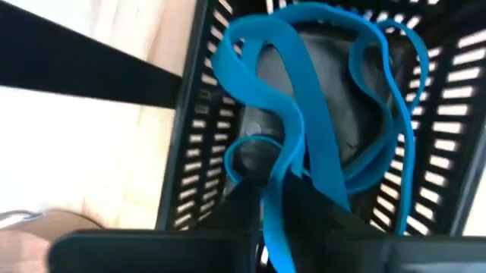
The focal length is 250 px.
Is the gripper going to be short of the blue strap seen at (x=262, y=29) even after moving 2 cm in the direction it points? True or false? true
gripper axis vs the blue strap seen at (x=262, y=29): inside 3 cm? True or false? false
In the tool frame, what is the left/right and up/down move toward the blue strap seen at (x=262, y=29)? left: 0.2 cm, then up: 6.5 cm
